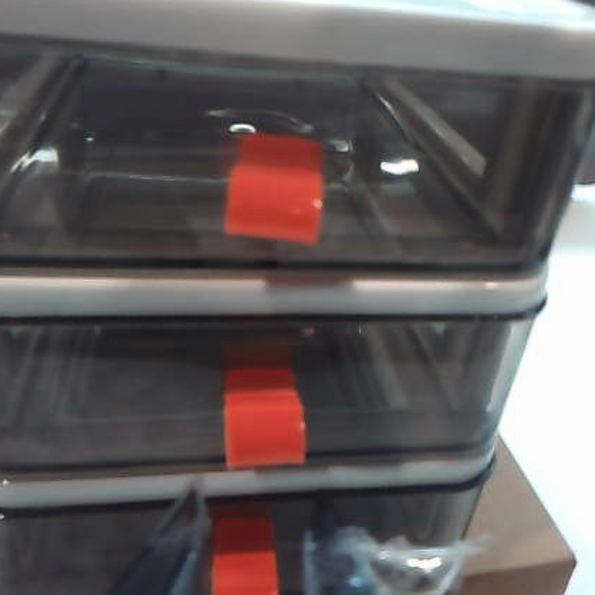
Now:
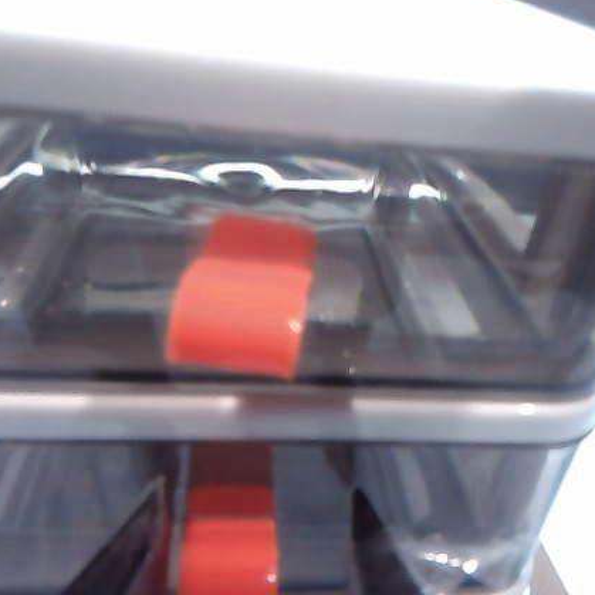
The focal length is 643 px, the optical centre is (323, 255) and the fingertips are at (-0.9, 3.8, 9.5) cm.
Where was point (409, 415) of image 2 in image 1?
[400, 291]
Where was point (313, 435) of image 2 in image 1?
[325, 308]
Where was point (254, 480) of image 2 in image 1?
[276, 364]
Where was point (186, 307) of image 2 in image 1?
[237, 190]
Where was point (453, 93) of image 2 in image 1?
[423, 23]
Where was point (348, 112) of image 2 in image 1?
[343, 41]
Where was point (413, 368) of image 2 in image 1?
[400, 255]
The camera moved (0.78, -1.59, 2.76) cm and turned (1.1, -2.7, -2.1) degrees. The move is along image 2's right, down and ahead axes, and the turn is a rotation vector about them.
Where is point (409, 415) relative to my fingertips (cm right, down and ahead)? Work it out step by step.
Same point in image 1: (400, 291)
Lens distortion: small
Without the rotation = (400, 291) rotated by (-1.1, 2.7, 2.1) degrees = (429, 307)
Parallax in y = 307 - 415 = -108 px
Pixels from centre = 307 - 255 = 52 px
Depth = (focal length × move down - pixels from centre × move ahead) / parallax = (643 × (-1.59) - 52 × 2.76) / (-108) = (-1022.37 - 143.52) / (-108) = -1165.89 / (-108) = 10.8 cm
Right of the camera = (x - centre x) × depth / focal length = (409 - 323) × 10.8 / 643 = 1.4 cm
Down from the camera = (y - centre y) × depth / focal length = (415 - 255) × 10.8 / 643 = 2.7 cm
From the fingertips = (right, down, depth) - fingertips = (1.4, 2.7, 10.8) - (-0.9, 3.8, 9.5) = (2.3, -1.1, 1.3) cm
Is that point where the fingertips would close? no
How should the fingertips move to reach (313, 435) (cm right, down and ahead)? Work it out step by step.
Same point in image 1: (325, 308)
Lens distortion: small
Without the rotation = (325, 308) rotated by (-1.1, 2.7, 2.1) degrees = (353, 321)
Parallax in y = 321 - 435 = -114 px
Pixels from centre = 321 - 255 = 66 px
Depth = (focal length × move down - pixels from centre × move ahead) / parallax = (643 × (-1.59) - 66 × 2.76) / (-114) = (-1022.37 - 182.16) / (-114) = -1204.53 / (-114) = 10.6 cm
Right of the camera = (x - centre x) × depth / focal length = (313 - 323) × 10.6 / 643 = -0.2 cm
Down from the camera = (y - centre y) × depth / focal length = (435 - 255) × 10.6 / 643 = 3.0 cm
From the fingertips = (right, down, depth) - fingertips = (-0.2, 3.0, 10.6) - (-0.9, 3.8, 9.5) = (0.7, -0.8, 1.1) cm
Is that point where the fingertips would close? maybe
